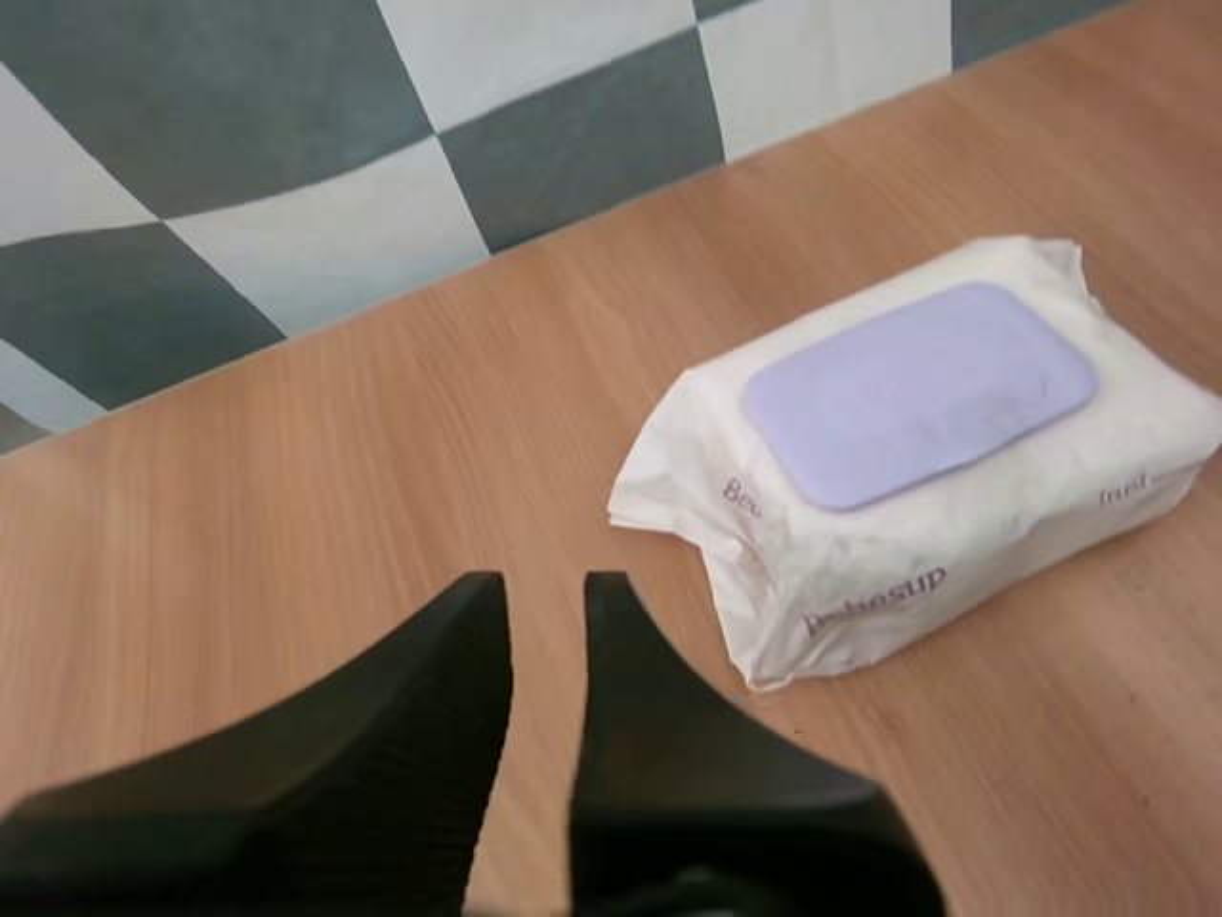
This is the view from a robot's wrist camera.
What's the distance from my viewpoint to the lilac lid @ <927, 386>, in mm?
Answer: 256
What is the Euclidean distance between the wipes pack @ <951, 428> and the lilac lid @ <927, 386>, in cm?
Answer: 1.9
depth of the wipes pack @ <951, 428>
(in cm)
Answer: 24.5
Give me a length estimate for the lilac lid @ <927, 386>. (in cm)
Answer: 10.8
